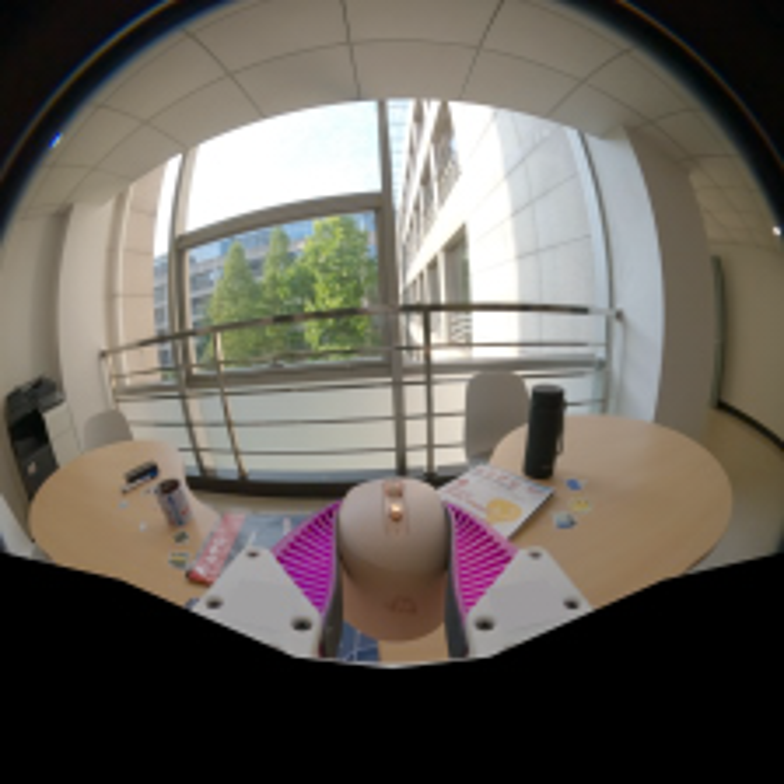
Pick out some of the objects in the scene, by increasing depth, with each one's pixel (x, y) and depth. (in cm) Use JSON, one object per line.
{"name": "dark patterned cup", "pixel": [169, 495], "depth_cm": 48.1}
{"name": "small blue sticker", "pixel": [565, 519], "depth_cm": 49.1}
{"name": "small yellow sticker", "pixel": [579, 505], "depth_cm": 52.1}
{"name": "white magazine", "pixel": [495, 495], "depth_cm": 59.5}
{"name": "black cylindrical speaker", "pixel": [544, 446], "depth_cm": 62.8}
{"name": "white chair", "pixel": [495, 400], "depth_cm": 138.5}

